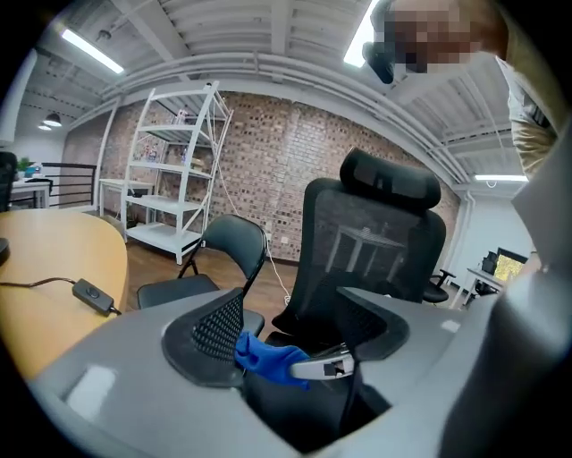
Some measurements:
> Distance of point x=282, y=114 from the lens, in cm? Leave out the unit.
154.1
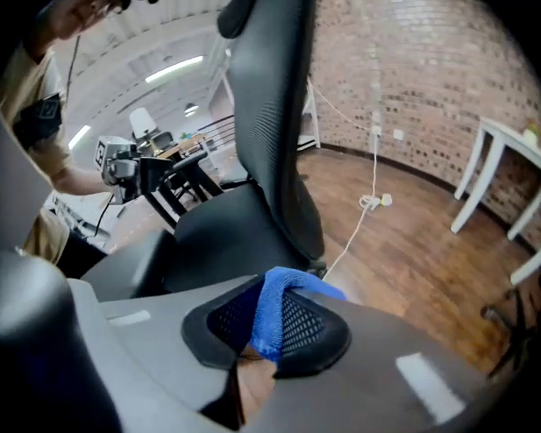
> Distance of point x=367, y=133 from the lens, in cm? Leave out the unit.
113.6
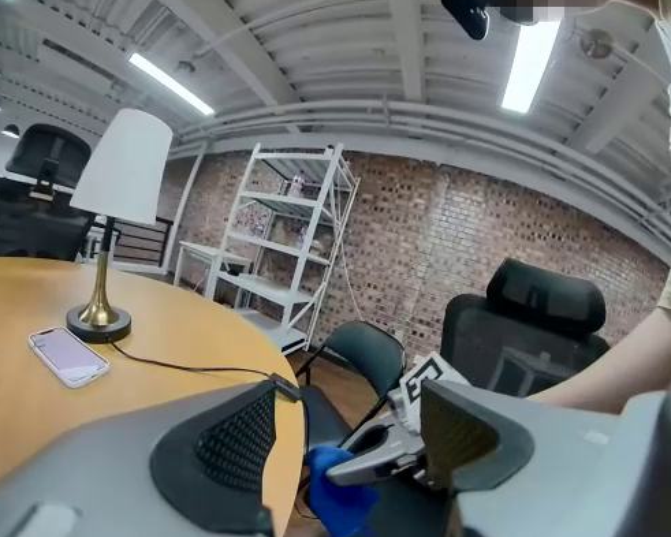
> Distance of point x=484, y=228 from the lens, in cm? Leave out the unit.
168.3
